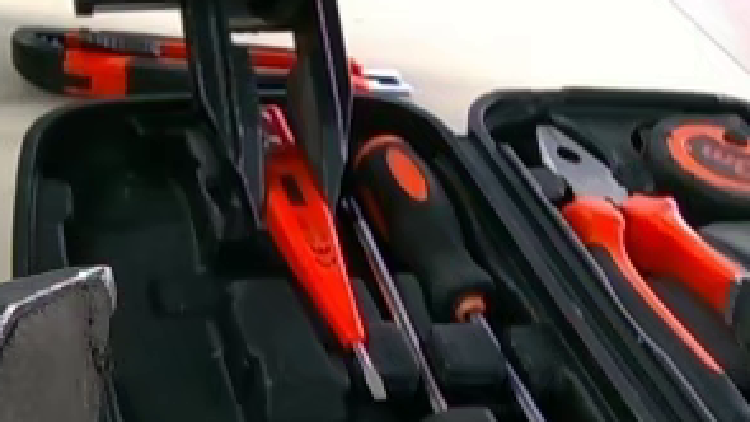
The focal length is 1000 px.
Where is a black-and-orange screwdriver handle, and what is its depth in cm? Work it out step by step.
Location: (405, 202)
Edges: (390, 248), (453, 209)
Span in pixels = √((453 − 390)² + (248 − 209)²) = 74 px
Actual span ≈ 2.3 cm
Distance = focal length × actual span ÷ span in pixels = 1000 × 2.3 ÷ 74 = 31.1 cm
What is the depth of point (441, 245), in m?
0.29
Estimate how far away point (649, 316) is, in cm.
27.6
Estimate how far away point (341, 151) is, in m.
0.31
